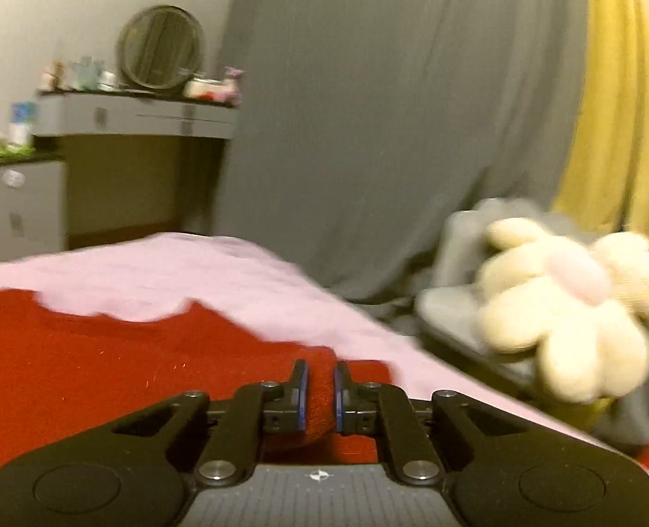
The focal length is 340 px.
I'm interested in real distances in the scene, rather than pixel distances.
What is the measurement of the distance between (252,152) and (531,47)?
115.0cm

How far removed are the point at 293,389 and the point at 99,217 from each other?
1.793m

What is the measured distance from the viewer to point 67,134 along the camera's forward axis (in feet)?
3.033

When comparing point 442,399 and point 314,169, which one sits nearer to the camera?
point 442,399

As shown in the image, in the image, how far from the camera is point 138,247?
0.435m

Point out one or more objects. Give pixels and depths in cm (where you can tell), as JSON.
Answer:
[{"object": "yellow curtain", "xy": [625, 113]}, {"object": "red garment", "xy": [83, 368], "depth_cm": 17.3}, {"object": "pink blanket", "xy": [175, 270], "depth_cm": 39.8}, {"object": "cream plush toy", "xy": [568, 308], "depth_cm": 53.2}, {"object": "dressing table", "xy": [129, 113], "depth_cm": 107.8}, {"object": "grey curtain", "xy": [384, 136], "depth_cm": 103.5}]

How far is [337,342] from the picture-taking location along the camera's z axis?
0.344m

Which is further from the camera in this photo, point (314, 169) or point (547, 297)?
point (314, 169)

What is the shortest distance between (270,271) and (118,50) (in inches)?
58.37

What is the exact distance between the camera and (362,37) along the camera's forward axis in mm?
1008

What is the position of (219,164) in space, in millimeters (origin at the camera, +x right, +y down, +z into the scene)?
(-515, -495, 1609)

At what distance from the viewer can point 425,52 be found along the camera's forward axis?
899mm

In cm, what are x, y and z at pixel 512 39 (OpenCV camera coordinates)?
(55.7, -67.9, 75.7)

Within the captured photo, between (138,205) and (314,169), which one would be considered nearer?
(314,169)

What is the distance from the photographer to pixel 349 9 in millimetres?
1014

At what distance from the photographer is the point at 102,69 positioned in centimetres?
109.8

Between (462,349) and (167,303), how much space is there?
21.28 inches

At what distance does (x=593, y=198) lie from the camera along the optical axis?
77.2cm
